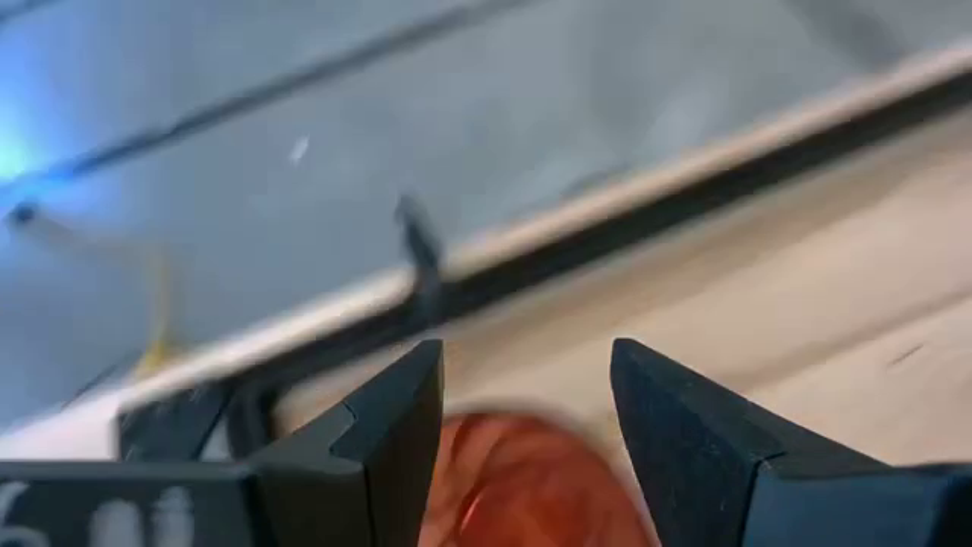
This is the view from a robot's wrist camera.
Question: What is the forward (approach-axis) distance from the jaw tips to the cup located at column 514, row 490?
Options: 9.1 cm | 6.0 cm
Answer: 9.1 cm

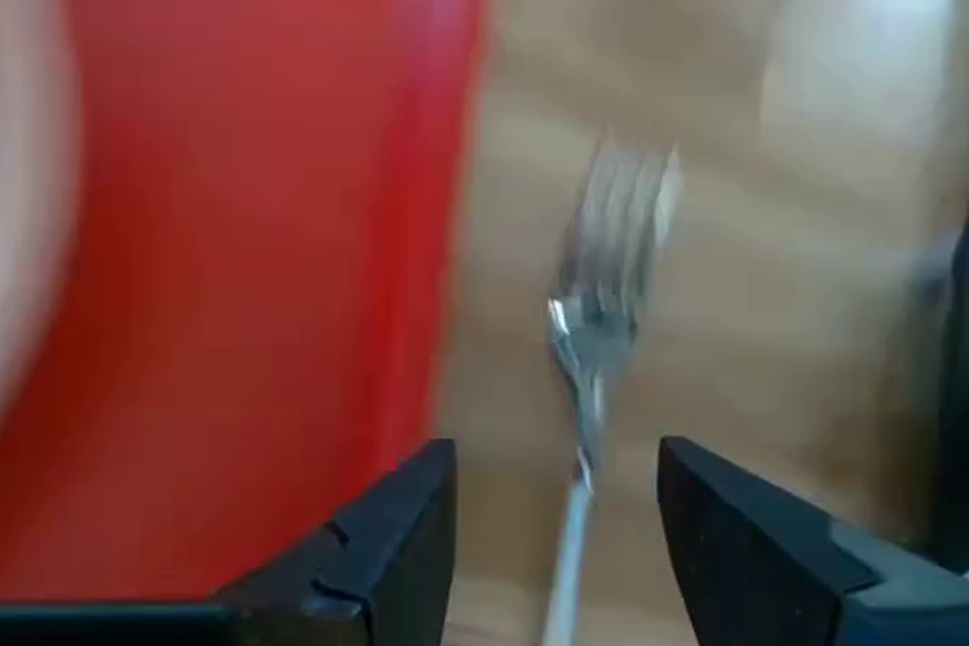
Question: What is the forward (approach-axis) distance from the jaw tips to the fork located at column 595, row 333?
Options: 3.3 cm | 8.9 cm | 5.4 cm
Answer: 8.9 cm

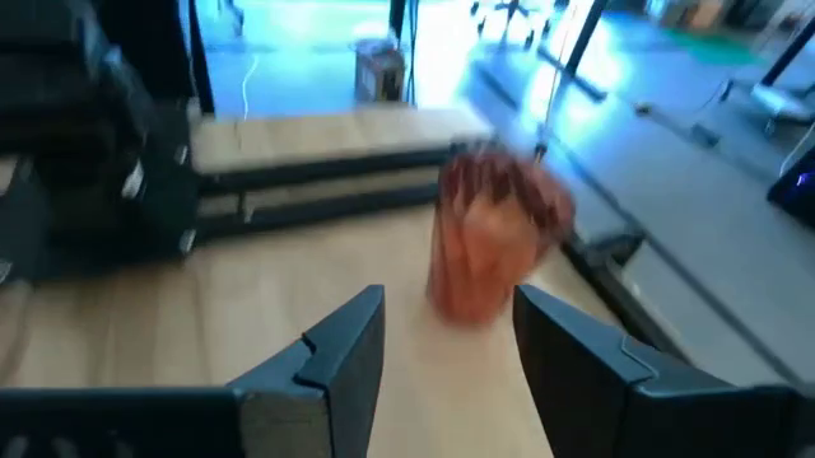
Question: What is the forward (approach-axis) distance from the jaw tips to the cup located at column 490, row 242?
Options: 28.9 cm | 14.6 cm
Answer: 14.6 cm

